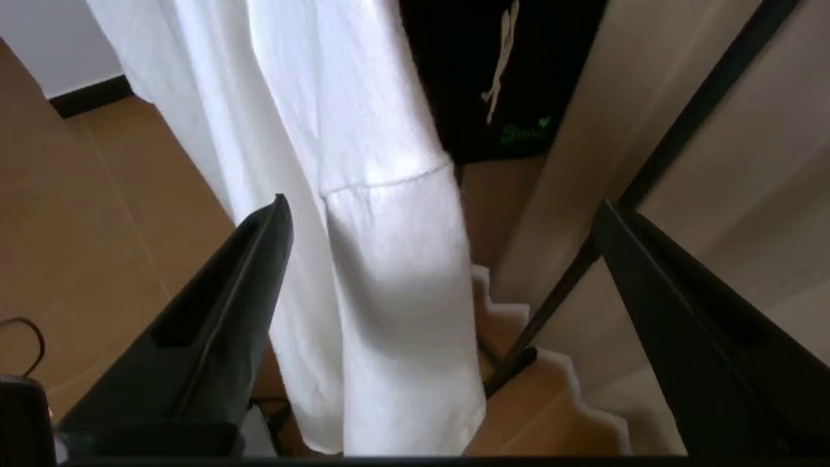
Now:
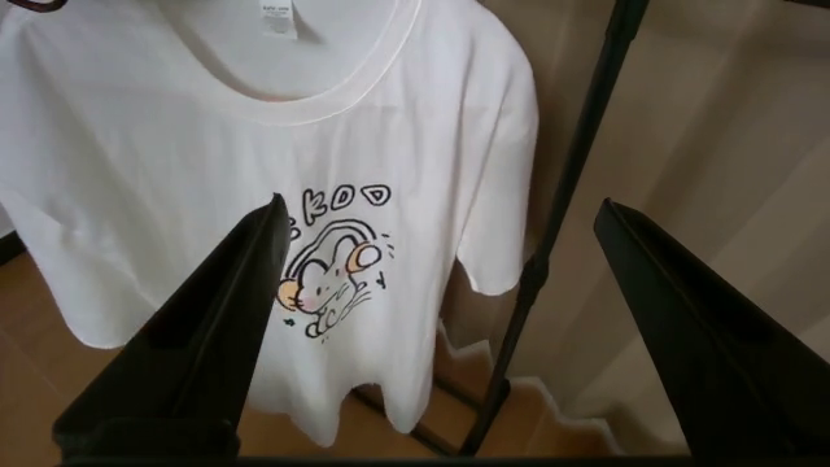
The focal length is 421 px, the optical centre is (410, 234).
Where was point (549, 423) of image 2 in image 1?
[565, 403]
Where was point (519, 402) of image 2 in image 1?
[540, 374]
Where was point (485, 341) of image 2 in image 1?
[524, 305]
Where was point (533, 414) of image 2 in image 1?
[552, 389]
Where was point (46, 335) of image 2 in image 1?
[130, 175]
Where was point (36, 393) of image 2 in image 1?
[113, 223]
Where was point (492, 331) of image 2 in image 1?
[536, 296]
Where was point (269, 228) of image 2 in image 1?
on the gripper
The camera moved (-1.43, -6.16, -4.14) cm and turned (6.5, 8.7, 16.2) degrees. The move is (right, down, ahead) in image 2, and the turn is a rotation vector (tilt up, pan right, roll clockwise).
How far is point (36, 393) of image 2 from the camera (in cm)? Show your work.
Match in image 1: (113, 223)
Lens distortion: small
Without the rotation = (113, 223) rotated by (-6.5, -8.7, -16.2) degrees = (17, 378)
Parallax in x = 17 - 36 = -19 px
Pixels from centre = 17 - 410 = -393 px
Depth = (focal length * move right - pixels from centre * move ahead) / parallax = (421 * (-1.43) - (-393) * (-4.14)) / (-19) = (-602.03 - 1627.02) / (-19) = -2229.05 / (-19) = 117.3 cm
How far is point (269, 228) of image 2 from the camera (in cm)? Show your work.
Match in image 1: it moves with the camera, so can't triangulate
Depth ~ 13.2 cm
